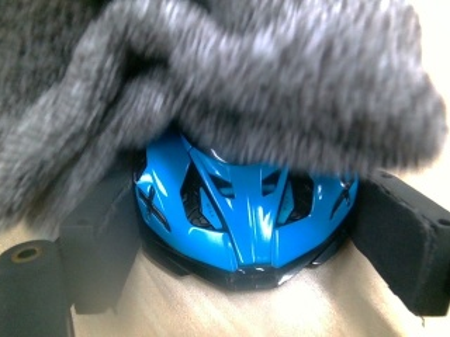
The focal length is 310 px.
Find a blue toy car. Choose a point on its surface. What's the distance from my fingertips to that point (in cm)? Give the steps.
Where the fingertips would meet: at (242, 191), depth ~ 11.2 cm
Blue toy car: at (242, 221), depth ~ 7.5 cm
Ahead = object depth - fingertip depth = 7.5 - 11.2 = -3.7 cm
Right of the fingertips ~ -0.3 cm
Down from the fingertips ~ 0.4 cm
Distance = sqrt(ahead**2 + right**2 + down**2) = sqrt((-3.7)**2 + (-0.3)**2 + 0.4**2) = 3.7 cm
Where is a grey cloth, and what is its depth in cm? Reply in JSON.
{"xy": [288, 80], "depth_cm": 6.1}
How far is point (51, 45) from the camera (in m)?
0.077
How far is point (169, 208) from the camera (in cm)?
7.6
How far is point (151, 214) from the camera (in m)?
0.077
